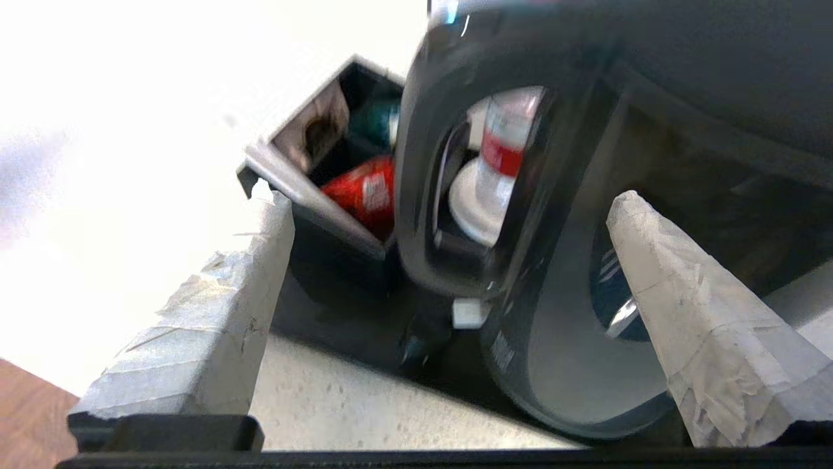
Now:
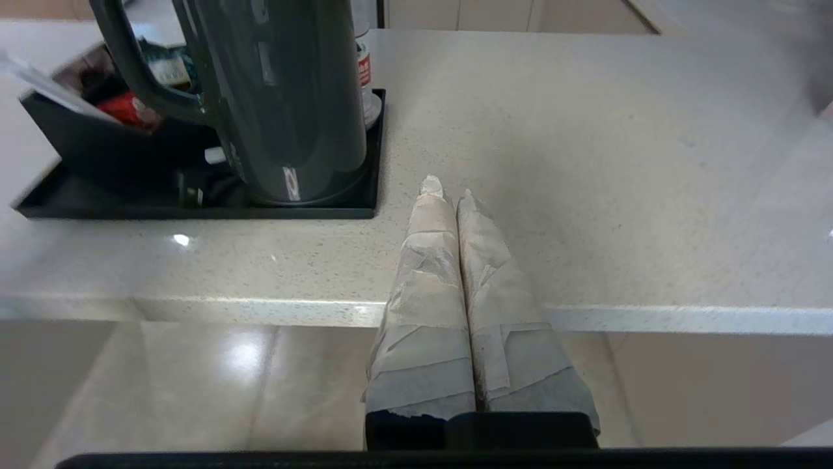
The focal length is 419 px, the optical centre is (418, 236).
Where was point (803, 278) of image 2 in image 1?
out of view
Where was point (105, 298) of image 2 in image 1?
out of view
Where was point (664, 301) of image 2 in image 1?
out of view
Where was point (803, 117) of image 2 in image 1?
out of view
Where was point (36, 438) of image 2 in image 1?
hidden
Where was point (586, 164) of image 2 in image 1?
out of view
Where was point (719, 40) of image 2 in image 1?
out of view
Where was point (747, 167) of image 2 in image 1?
out of view
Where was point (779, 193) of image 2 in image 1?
out of view
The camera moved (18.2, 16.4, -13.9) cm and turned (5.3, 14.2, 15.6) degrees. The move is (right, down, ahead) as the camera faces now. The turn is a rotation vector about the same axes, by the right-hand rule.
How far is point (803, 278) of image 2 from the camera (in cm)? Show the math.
Match in image 1: out of view, so can't triangulate
Depth by eye ≈ 37.6 cm
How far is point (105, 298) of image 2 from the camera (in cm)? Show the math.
Match in image 1: out of view, so can't triangulate
Depth by eye ≈ 34.6 cm
